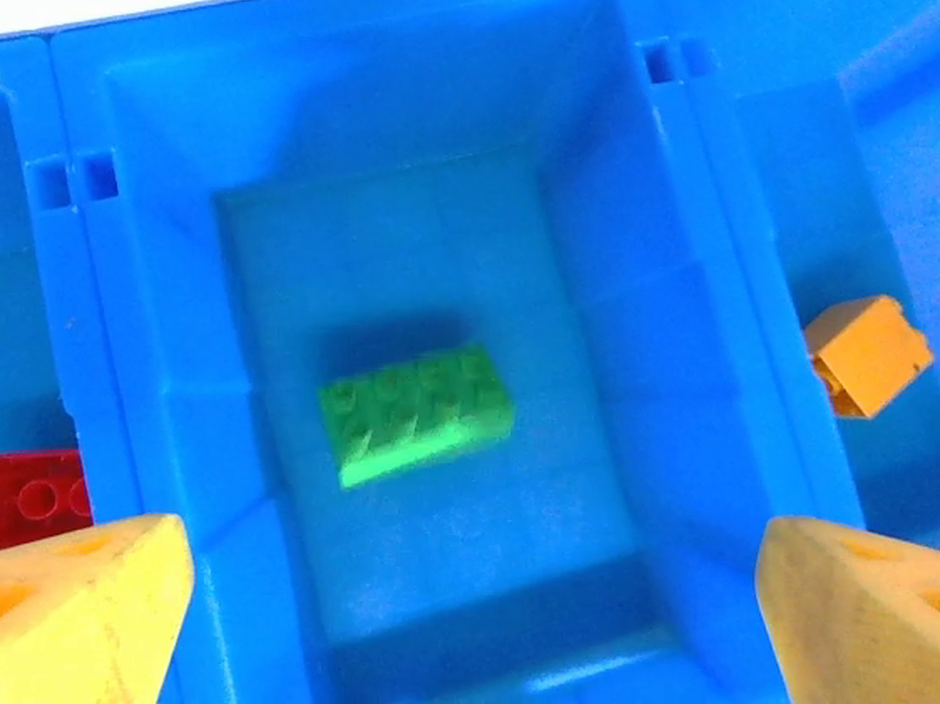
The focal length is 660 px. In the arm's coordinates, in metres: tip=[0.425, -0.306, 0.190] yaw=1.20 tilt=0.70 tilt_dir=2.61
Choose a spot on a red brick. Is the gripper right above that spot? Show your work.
Red brick: pixel (35, 494)
Where the gripper would land: (421, 457)
Error right in the image ≈ -0.129 m
Error up in the image ≈ -0.015 m
Image right, in the arm's axes = (cos(yaw), sin(yaw)) = (cos(1.20), sin(1.20)) = (0.362, 0.932)
Image up, in the arm's axes = (-sin(yaw), cos(yaw)) = (-0.932, 0.362)
Move = error right × image right + error up × image up = -0.129 × (0.362, 0.932) + (-0.015) × (-0.932, 0.362) = (-0.033, -0.126) m
New position = tip + move = (0.425, -0.306) + (-0.033, -0.126) = (0.392, -0.432) m
Distance to move = √((-0.033)² + (-0.126)²) = 0.130 m
Lined up (within 0.02 m)? 0.130 ≥ 0.02, so no
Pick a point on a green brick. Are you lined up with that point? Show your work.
Green brick: pixel (417, 412)
Where the gripper would land: (421, 457)
Error right in the image ≈ -0.002 m
Error up in the image ≈ 0.015 m
Image right, in the arm's axes = (cos(yaw), sin(yaw)) = (cos(1.20), sin(1.20)) = (0.362, 0.932)
Image up, in the arm's axes = (-sin(yaw), cos(yaw)) = (-0.932, 0.362)
Move = error right × image right + error up × image up = -0.002 × (0.362, 0.932) + 0.015 × (-0.932, 0.362) = (-0.015, 0.004) m
New position = tip + move = (0.425, -0.306) + (-0.015, 0.004) = (0.410, -0.302) m
Distance to move = √((-0.015)² + 0.004²) = 0.016 m
Lined up (within 0.02 m)? 0.016 < 0.02, so yes
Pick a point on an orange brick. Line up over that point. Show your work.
Orange brick: pixel (867, 358)
Where the gripper would land: (421, 457)
Error right in the image ≈ 0.171 m
Error up in the image ≈ 0.038 m
Image right, in the arm's axes = (cos(yaw), sin(yaw)) = (cos(1.20), sin(1.20)) = (0.362, 0.932)
Image up, in the arm's axes = (-sin(yaw), cos(yaw)) = (-0.932, 0.362)
Move = error right × image right + error up × image up = 0.171 × (0.362, 0.932) + 0.038 × (-0.932, 0.362) = (0.026, 0.173) m
New position = tip + move = (0.425, -0.306) + (0.026, 0.173) = (0.451, -0.133) m
Distance to move = √(0.026² + 0.173²) = 0.175 m
Lined up to begin with (within 0.02 m)? 0.175 ≥ 0.02, so no
